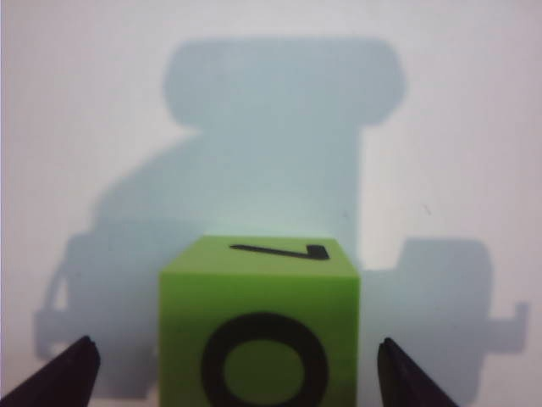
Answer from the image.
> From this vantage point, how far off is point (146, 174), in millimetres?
143 millimetres.
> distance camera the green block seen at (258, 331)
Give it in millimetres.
That's 95 millimetres.
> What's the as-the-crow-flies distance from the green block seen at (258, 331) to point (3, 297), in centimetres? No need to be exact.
It's about 12 centimetres.
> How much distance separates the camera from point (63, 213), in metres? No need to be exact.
Approximately 0.15 metres.
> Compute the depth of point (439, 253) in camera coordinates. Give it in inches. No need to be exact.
The camera is 6 inches from point (439, 253).
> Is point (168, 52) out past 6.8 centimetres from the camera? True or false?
true
